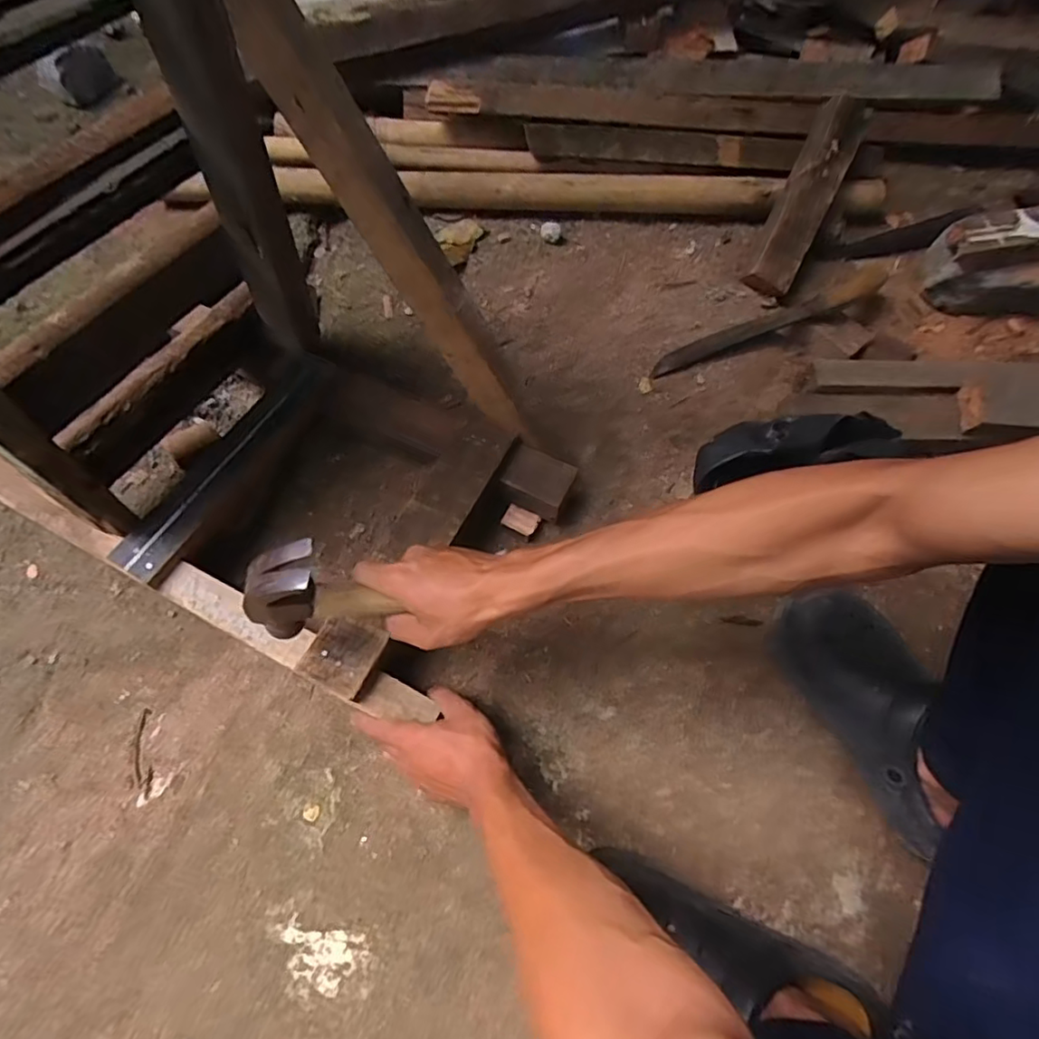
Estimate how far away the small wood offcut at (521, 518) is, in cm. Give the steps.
Edge pixels: (505, 512), (537, 529)
True size ~ 4.2 cm
Apparent size = sqrt((537 - 505)**2 + (529 - 512)**2) = 36 px
Focal length ~ 590 px
Distance from the camera = focal length * true size / apparent size = 590 * 4.2 / 36 = 68.8 cm
